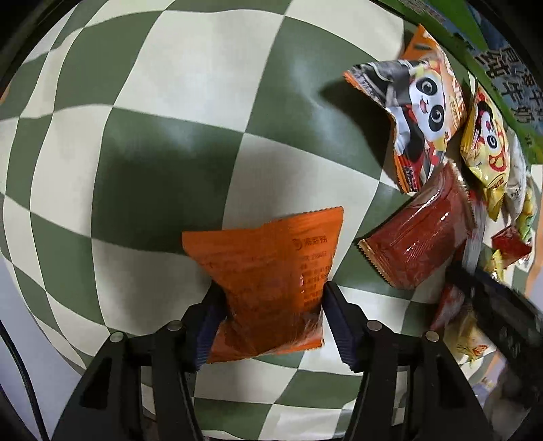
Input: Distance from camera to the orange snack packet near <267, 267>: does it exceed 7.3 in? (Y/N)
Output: N
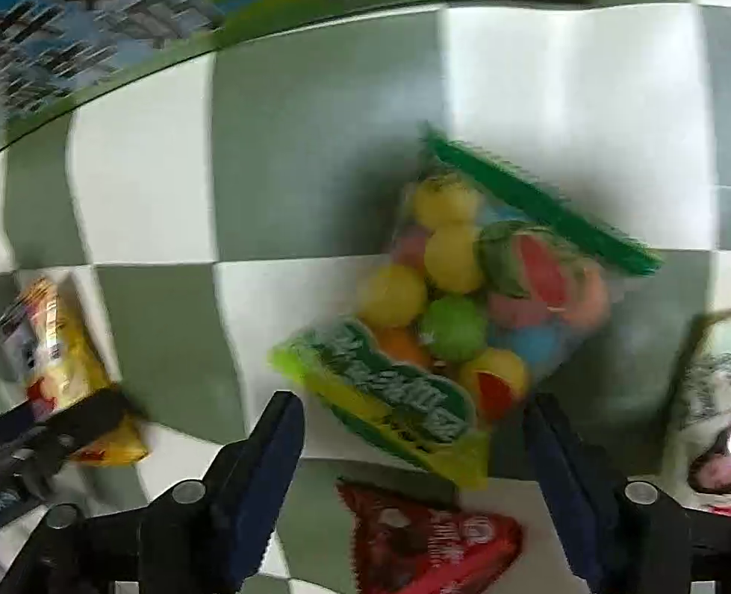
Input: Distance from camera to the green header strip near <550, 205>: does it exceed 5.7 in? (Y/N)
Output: N
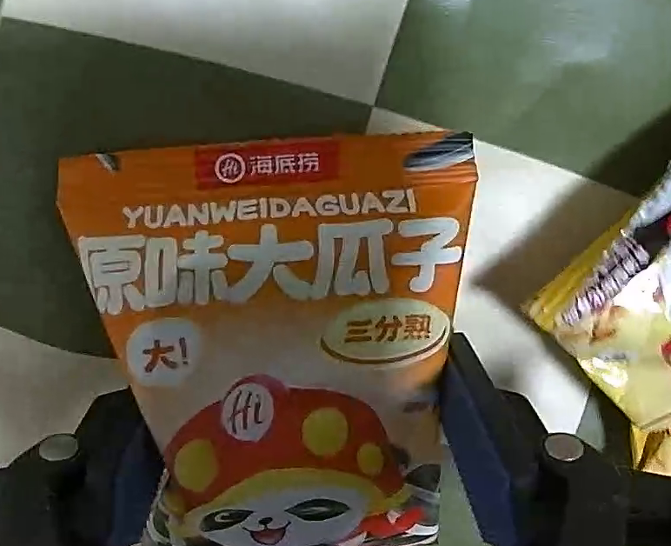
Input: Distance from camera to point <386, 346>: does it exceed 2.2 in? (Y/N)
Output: Y
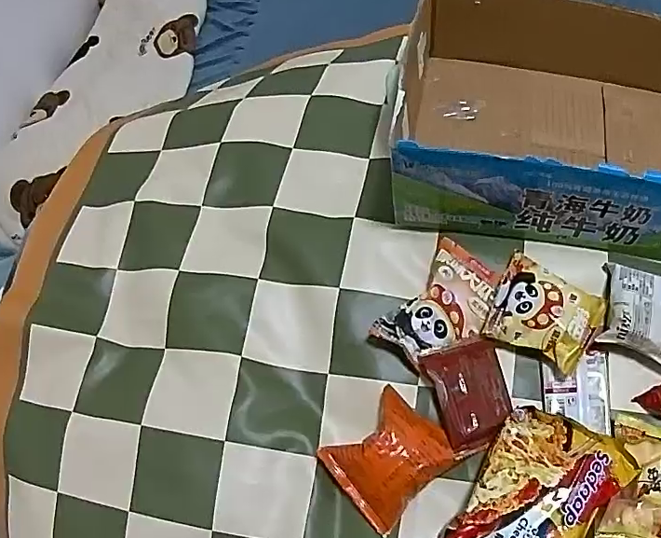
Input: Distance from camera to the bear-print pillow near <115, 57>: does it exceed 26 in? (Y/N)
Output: Y
